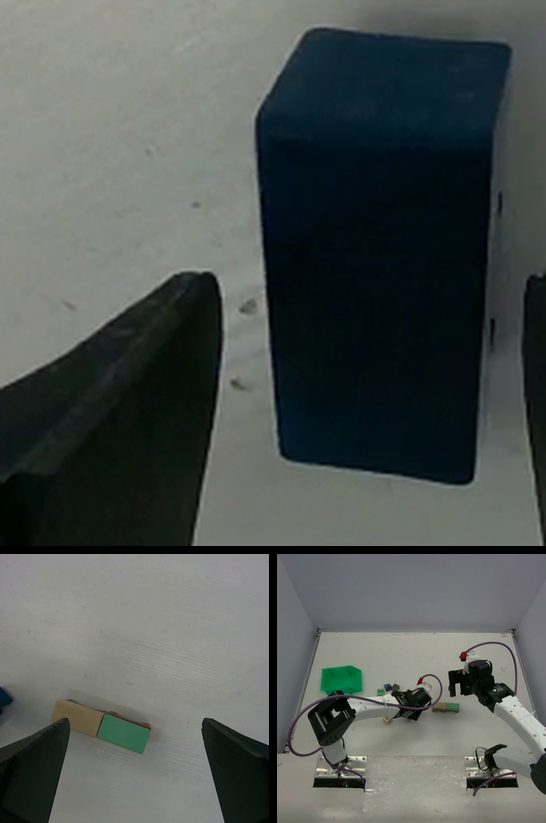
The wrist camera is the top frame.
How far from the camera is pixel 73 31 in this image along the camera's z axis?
0.600 feet

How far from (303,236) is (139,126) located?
0.057 meters

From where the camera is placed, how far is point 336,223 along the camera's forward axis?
137mm

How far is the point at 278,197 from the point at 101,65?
0.198ft

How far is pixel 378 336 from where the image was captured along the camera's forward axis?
14.6 cm

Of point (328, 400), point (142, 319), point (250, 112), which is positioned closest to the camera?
point (142, 319)

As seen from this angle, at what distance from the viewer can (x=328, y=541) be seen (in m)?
0.212

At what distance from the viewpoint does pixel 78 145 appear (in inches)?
7.52

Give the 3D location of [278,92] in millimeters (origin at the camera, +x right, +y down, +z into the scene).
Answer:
(1, -23, 138)

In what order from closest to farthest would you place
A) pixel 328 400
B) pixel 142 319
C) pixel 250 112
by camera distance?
pixel 142 319 → pixel 328 400 → pixel 250 112

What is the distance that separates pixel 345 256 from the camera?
140 millimetres

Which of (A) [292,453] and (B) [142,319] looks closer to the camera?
(B) [142,319]

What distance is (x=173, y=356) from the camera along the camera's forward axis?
12.5 cm

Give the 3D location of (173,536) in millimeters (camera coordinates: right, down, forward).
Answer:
(-11, 29, 127)

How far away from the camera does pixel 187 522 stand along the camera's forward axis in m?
0.134

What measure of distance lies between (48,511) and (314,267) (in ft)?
0.207

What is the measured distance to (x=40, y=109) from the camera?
19.0cm

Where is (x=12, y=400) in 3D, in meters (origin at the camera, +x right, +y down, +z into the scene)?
(-0.023, 0.011, 0.103)

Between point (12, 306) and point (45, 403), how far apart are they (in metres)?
0.109

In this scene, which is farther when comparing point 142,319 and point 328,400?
point 328,400
